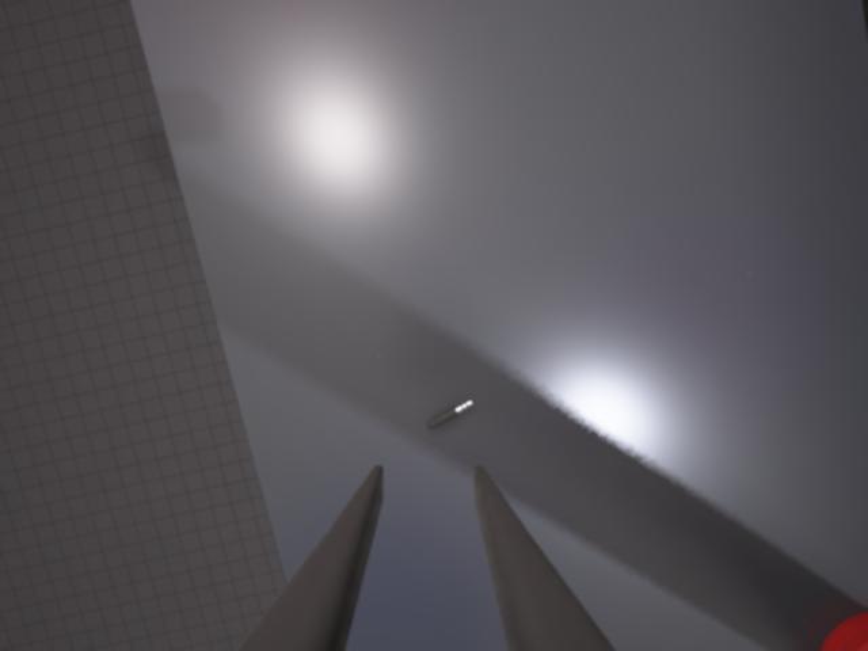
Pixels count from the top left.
required lateral move for the plug seen at (x=446, y=415): right
left or right from the jaws to the point at (x=784, y=334): right
left or right from the jaws to the point at (x=345, y=392): left
the point at (x=739, y=297) lateral displacement from the gripper axis: right 0.229 m
the point at (x=739, y=297) forward distance from tips along the gripper's axis: 0.125 m
